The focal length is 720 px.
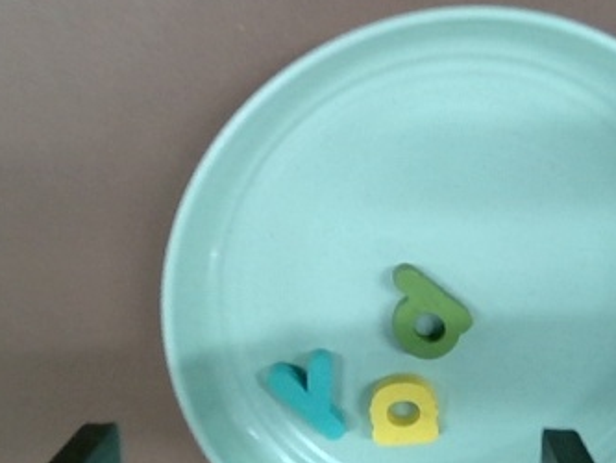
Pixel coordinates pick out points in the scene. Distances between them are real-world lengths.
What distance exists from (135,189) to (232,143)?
51mm

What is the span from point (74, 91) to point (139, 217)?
0.05 m

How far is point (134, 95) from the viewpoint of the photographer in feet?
0.81

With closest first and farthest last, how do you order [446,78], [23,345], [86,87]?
[446,78], [86,87], [23,345]

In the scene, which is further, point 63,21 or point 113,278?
point 113,278

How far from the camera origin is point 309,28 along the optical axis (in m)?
0.24

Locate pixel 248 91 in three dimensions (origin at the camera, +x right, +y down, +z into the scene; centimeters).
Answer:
(-2.0, -4.8, 24.5)

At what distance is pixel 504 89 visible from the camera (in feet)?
0.74

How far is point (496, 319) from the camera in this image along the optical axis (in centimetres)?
25.3

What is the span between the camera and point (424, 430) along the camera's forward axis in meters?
0.26

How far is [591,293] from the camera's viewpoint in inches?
9.69

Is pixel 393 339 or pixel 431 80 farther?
pixel 393 339

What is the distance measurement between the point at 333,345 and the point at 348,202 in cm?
5.3

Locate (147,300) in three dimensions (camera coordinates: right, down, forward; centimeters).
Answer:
(-5.7, 2.5, 26.8)

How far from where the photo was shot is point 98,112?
0.25 meters

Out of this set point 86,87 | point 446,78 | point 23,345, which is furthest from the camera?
point 23,345

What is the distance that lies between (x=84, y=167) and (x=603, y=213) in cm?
18.1

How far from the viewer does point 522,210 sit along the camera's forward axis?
0.791ft

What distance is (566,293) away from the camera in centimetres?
24.7

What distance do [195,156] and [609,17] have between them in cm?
14.9

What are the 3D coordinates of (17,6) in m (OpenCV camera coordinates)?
(-0.096, -0.075, 0.244)

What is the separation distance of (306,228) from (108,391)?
0.10m

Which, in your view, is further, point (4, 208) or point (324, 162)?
point (4, 208)
